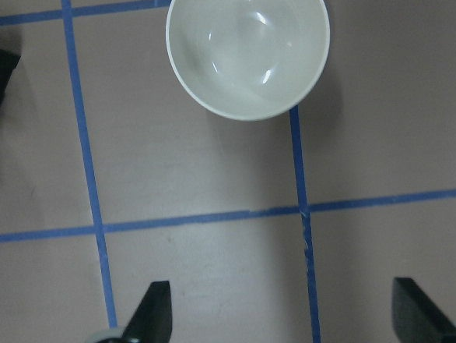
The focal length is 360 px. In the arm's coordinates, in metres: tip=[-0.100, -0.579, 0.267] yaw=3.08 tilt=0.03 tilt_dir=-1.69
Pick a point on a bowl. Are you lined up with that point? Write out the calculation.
Bowl: pixel (247, 30)
Where the gripper would land: (263, 188)
Offset right in the image ≈ -0.014 m
Offset up in the image ≈ 0.175 m
Image right, in the arm's axes = (cos(yaw), sin(yaw)) = (cos(3.08), sin(3.08)) = (-0.998, 0.062)
Image up, in the arm's axes = (-sin(yaw), cos(yaw)) = (-0.062, -0.998)
Move = offset right · image right + offset up · image up = -0.014 · (-0.998, 0.062) + 0.175 · (-0.062, -0.998) = (0.003, -0.176) m
Target = tip + move = (-0.100, -0.579) + (0.003, -0.176) = (-0.097, -0.755) m
Distance to move = √(0.003² + (-0.176)²) = 0.176 m
Lined up (within 0.02 m)? 0.176 ≥ 0.02, so no
